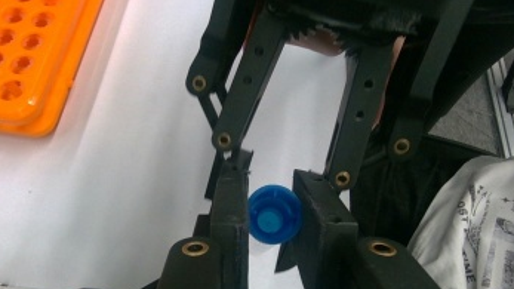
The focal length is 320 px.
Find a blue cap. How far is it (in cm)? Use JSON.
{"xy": [273, 202], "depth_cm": 8.9}
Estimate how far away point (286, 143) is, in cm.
28.5
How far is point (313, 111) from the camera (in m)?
0.299
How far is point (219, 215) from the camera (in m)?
0.080
